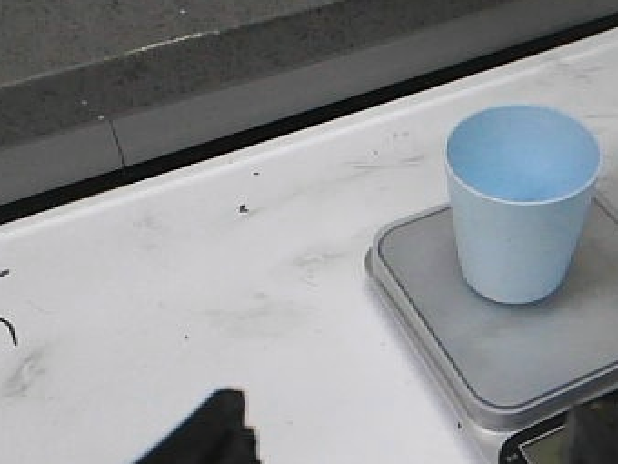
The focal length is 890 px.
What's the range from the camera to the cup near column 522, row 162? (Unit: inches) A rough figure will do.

18 inches

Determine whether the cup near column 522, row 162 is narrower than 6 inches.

yes

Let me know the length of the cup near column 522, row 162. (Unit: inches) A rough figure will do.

4 inches

